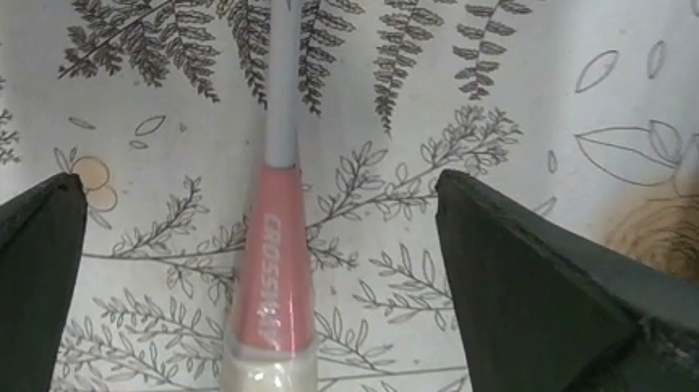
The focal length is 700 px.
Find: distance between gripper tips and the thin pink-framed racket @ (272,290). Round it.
Approx. 3 cm
